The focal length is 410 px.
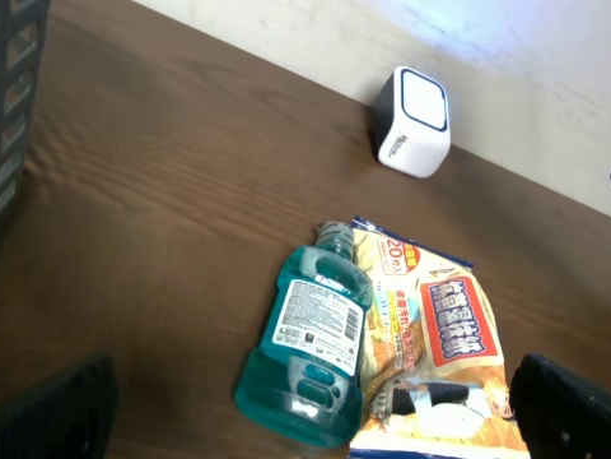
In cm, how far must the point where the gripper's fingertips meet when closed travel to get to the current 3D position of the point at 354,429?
16.7

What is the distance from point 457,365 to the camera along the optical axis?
26.1 centimetres

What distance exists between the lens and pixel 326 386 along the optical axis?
0.793ft

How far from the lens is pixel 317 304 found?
11.03 inches

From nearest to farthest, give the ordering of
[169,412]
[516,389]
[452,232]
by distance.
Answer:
[516,389] < [169,412] < [452,232]

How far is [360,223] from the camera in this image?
0.374 metres

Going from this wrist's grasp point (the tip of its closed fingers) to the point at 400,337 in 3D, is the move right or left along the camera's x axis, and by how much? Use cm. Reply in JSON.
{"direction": "right", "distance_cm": 6.8}

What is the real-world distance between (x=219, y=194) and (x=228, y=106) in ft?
0.458

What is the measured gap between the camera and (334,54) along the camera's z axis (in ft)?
1.857

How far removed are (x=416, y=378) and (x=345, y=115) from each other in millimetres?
395

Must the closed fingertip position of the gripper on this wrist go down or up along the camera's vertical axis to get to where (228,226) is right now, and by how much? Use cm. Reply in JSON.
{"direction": "up", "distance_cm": 3.6}

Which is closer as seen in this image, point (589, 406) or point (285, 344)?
point (589, 406)

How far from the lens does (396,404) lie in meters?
0.243

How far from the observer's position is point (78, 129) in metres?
0.335

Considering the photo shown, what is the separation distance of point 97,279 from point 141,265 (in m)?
0.029

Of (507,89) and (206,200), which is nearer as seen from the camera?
(206,200)

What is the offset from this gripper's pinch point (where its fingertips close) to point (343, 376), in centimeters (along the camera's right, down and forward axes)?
(2.2, 5.5, 15.4)

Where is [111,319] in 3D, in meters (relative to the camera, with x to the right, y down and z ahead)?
(-0.117, 0.054, 0.250)

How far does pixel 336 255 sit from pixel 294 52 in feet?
1.188

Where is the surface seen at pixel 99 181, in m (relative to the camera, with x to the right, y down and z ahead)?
(-0.154, -0.036, 0.312)

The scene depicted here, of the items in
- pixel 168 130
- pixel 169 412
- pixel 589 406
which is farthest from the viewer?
pixel 168 130

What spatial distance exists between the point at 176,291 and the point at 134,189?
9.5 centimetres

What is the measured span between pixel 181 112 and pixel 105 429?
0.362 meters

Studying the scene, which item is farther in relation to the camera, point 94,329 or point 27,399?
point 94,329

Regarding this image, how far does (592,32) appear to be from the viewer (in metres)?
0.550

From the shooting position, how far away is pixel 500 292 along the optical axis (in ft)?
1.492

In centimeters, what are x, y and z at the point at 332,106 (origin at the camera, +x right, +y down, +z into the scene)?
(3.7, -16.8, 56.5)
